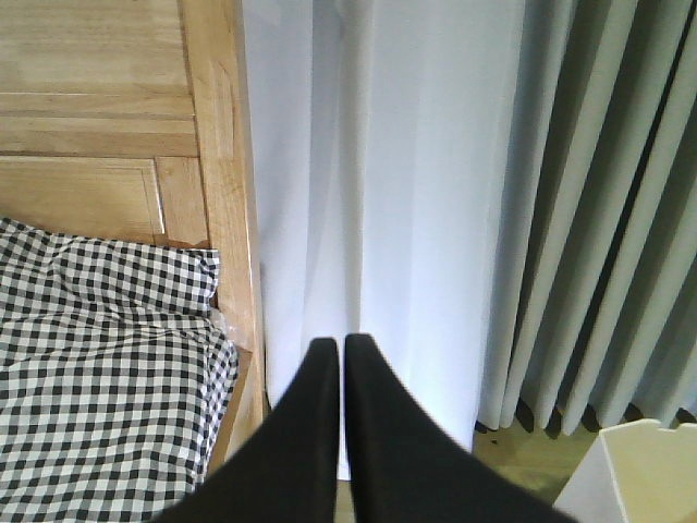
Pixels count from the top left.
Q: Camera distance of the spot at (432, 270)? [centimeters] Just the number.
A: 92
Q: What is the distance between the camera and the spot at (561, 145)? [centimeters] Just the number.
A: 93
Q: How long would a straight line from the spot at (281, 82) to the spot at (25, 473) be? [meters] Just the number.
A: 0.61
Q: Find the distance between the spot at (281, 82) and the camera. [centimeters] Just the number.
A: 84
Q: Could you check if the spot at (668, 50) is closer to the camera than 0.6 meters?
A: No
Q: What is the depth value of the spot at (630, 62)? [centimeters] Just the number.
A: 89
